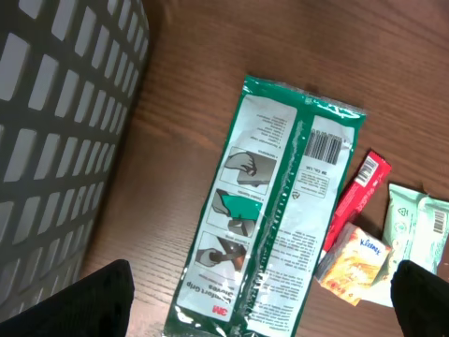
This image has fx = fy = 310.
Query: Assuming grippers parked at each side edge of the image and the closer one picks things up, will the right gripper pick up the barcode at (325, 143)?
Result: Yes
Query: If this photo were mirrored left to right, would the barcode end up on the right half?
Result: No
